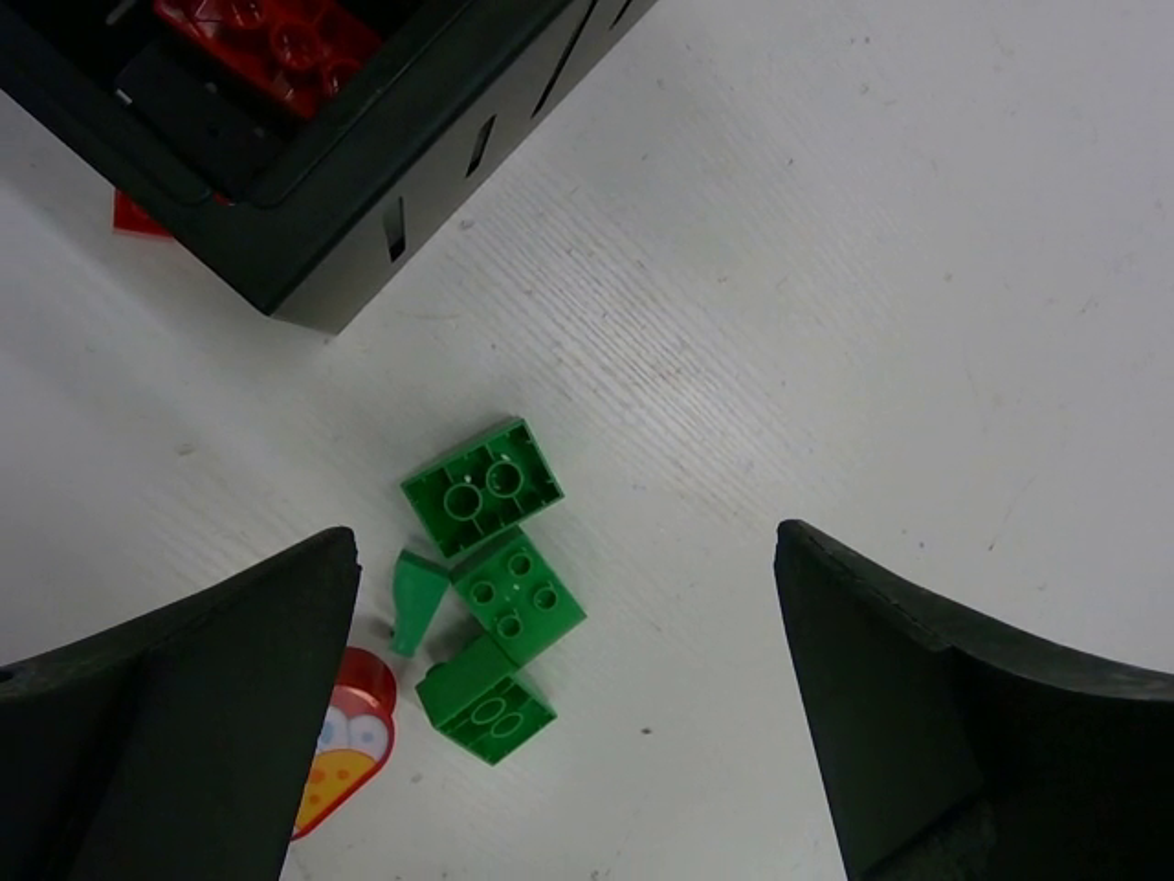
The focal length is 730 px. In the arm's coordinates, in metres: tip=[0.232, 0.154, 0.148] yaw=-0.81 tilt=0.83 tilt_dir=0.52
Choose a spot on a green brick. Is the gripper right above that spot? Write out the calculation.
Green brick: pixel (490, 485)
Where the gripper would land: (499, 480)
Offset right in the picture ≈ -0.003 m
Offset up in the picture ≈ -0.002 m
Picture right, in the arm's axes = (cos(yaw), sin(yaw)) = (cos(-0.81), sin(-0.81)) = (0.689, -0.724)
Picture up, in the arm's axes = (-sin(yaw), cos(yaw)) = (0.724, 0.689)
Move = offset right × picture right + offset up × picture up = -0.003 × (0.689, -0.724) + (-0.002) × (0.724, 0.689) = (-0.004, 0.001) m
Goal = tip + move = (0.232, 0.154) + (-0.004, 0.001) = (0.228, 0.155) m
Length of the move = √((-0.004)² + 0.001²) = 0.004 m
Lined up (within 0.02 m)? 0.004 < 0.02, so yes
